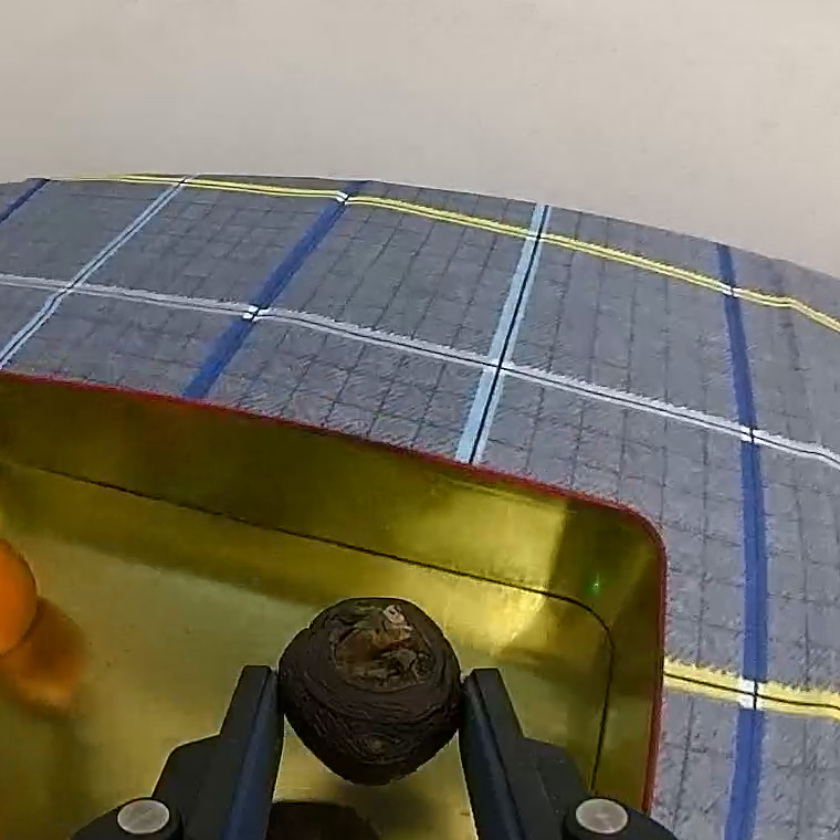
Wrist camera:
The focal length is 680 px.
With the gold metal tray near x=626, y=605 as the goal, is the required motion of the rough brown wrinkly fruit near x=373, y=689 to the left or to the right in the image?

right

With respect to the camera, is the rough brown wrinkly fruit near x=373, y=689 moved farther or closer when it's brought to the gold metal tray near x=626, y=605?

farther

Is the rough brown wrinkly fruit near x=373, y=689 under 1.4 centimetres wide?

no

